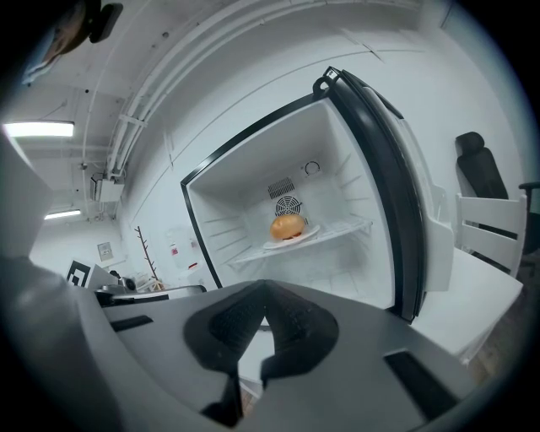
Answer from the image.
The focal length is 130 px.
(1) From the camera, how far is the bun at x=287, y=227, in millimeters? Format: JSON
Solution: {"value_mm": 296}
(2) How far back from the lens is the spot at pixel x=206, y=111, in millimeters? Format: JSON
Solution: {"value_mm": 1008}
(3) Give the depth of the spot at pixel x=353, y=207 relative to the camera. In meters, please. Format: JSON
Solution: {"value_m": 0.279}
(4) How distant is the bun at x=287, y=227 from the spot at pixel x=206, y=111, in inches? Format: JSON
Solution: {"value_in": 57.5}
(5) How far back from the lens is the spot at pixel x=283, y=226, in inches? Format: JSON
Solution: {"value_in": 11.7}
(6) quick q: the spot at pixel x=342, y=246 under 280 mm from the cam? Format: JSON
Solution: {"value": false}
